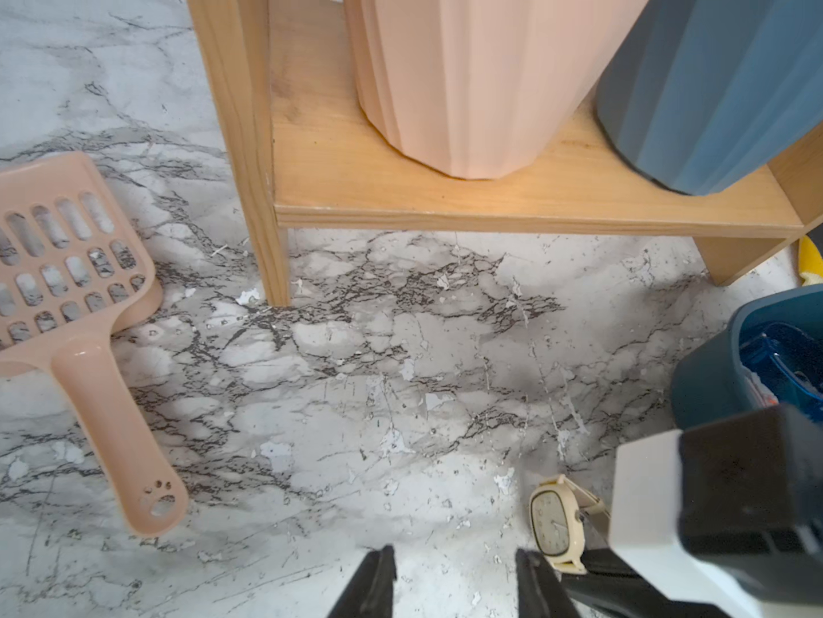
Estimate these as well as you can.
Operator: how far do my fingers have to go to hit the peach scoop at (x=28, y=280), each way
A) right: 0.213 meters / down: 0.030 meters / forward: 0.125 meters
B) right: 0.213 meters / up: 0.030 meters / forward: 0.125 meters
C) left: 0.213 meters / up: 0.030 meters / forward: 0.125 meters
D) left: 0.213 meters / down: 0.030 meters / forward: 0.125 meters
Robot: C
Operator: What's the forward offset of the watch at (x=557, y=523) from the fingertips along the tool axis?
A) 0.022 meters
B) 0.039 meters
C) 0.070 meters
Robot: C
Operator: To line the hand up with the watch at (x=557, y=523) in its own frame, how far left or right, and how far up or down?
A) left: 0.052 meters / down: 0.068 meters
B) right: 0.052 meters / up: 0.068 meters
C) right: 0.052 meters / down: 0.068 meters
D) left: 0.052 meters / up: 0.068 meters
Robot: C
